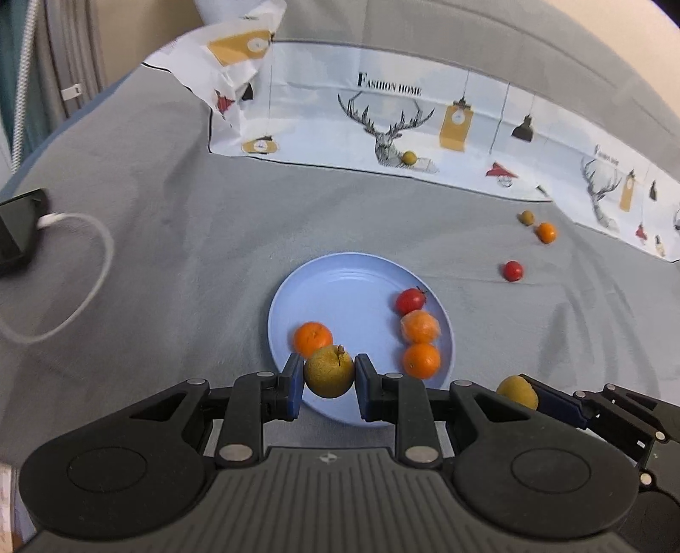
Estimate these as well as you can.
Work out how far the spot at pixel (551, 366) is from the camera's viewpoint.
32.9 centimeters
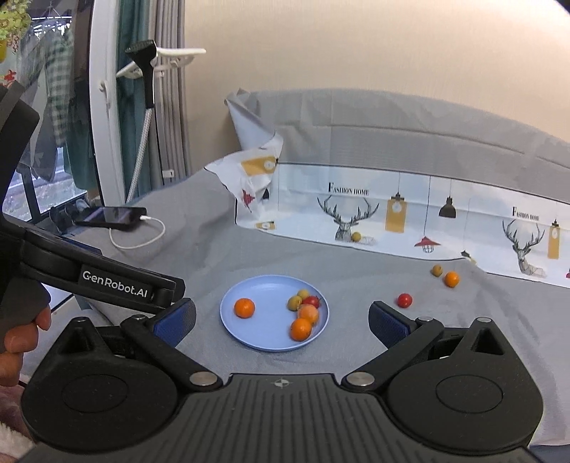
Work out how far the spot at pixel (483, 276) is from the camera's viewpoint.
52.2 centimeters
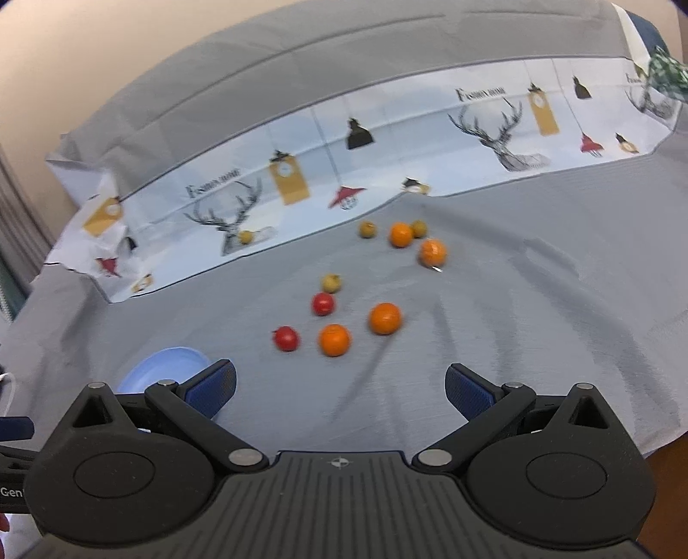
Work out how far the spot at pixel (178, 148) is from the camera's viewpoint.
57.5 centimeters
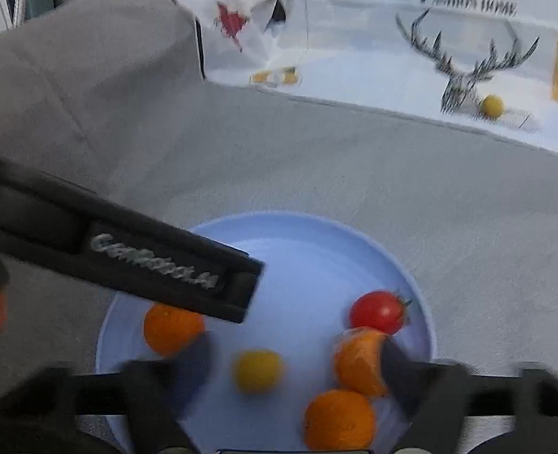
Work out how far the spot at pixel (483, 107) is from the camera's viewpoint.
40.3 centimeters
